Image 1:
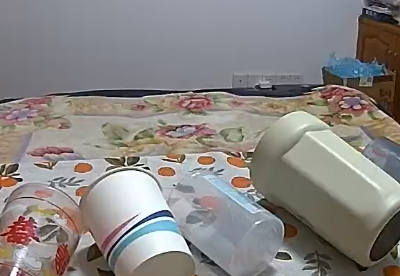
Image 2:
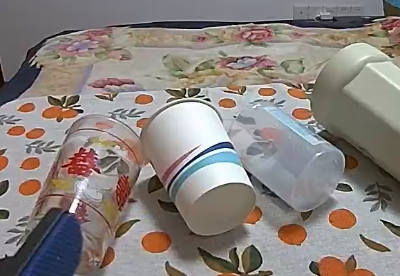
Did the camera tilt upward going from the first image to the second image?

No

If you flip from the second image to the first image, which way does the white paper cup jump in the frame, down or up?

Down

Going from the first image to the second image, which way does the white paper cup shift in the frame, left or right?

Right

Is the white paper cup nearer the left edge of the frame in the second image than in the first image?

No

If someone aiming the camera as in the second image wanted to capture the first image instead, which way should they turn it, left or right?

Right

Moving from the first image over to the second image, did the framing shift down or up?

Down

